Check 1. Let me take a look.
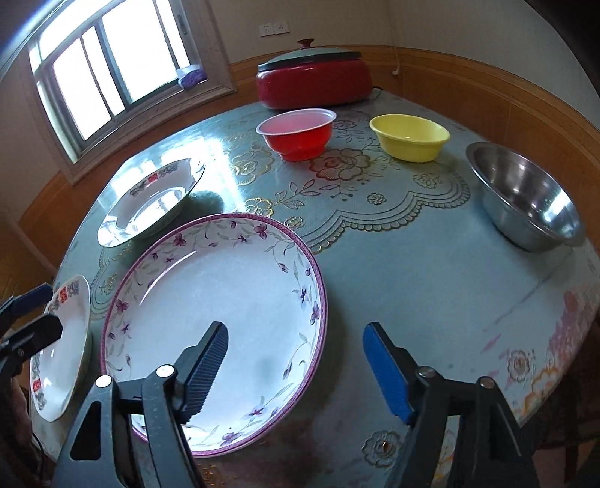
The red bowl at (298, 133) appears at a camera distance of 25.4 centimeters.
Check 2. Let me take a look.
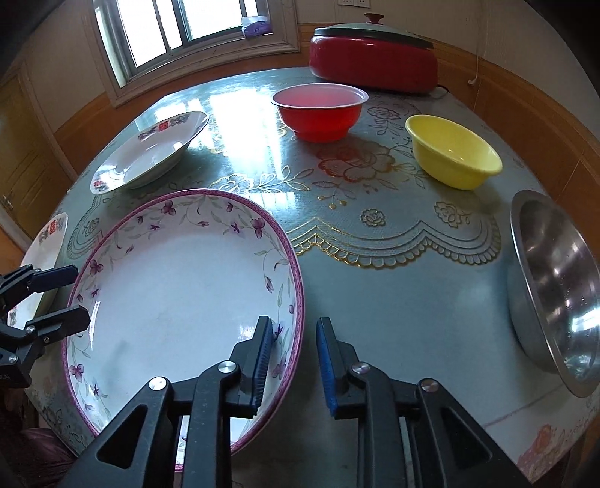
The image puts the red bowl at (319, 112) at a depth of 19.1 centimeters.
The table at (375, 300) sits 13.7 centimeters from the camera.
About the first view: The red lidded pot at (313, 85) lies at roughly 42.3 centimeters from the camera.
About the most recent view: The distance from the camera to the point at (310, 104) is 25.5 centimeters.
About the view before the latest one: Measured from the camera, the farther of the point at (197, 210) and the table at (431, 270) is the point at (197, 210).
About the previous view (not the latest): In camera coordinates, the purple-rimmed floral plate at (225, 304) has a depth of 17.4 centimeters.
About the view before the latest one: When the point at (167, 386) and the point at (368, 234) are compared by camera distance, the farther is the point at (368, 234).
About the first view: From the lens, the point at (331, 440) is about 10.7 centimeters away.
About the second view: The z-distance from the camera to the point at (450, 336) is 11.6 centimeters.
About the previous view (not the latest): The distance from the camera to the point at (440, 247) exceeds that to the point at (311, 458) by 7.4 centimeters.
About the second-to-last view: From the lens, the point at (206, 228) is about 21.1 centimeters away.
